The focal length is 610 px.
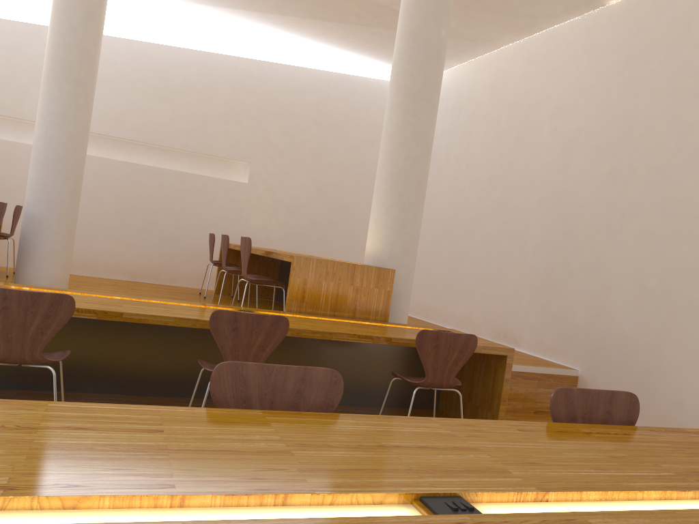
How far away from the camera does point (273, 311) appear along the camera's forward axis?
3.94m

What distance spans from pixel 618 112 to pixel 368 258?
7.76 ft

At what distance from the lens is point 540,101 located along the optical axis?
592 centimetres

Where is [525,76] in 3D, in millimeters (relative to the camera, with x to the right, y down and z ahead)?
(1804, -1895, 6189)

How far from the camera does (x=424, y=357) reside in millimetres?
3313

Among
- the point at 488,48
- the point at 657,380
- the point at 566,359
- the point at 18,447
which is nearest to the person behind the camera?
the point at 18,447

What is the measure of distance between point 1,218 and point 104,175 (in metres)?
2.25

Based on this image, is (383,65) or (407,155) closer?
(407,155)

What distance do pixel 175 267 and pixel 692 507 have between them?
262 inches

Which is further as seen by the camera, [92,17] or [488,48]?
[488,48]

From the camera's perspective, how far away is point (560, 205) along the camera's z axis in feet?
17.9

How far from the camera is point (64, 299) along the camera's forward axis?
2613 mm

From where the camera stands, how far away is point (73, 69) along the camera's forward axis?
510 cm

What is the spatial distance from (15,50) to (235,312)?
547 centimetres

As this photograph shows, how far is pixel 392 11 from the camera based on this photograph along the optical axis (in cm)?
618

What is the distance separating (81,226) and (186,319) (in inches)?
178

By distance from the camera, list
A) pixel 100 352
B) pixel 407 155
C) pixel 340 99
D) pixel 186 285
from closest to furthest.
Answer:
pixel 100 352, pixel 407 155, pixel 186 285, pixel 340 99

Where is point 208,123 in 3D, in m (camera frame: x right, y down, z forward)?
(-1.71, -1.68, 7.36)

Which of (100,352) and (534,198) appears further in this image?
(534,198)

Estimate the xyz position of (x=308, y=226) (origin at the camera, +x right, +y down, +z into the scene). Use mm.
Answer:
(-538, -467, 7886)

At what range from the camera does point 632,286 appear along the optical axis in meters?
4.57

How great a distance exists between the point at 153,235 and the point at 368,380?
13.2 ft

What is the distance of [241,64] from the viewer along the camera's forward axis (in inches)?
294
